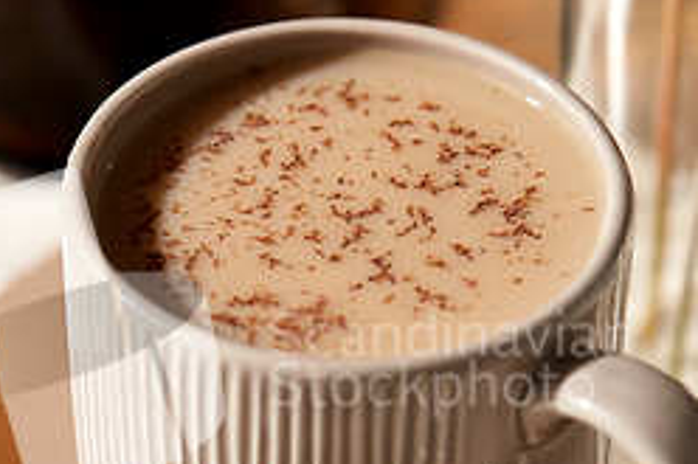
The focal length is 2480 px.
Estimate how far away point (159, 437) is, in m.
0.36
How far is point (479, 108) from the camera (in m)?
0.39
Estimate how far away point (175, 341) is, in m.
0.34
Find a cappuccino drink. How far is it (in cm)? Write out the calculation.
Pixel: (361, 206)
Endpoints: (102, 201), (603, 212)
Apparent span = sqrt((603 - 102)**2 + (212 - 201)**2) = 501 px
Actual span ~ 7.5 cm
Depth = focal length * actual span / apparent span = 2480 * 7.5 / 501 = 37.1 cm
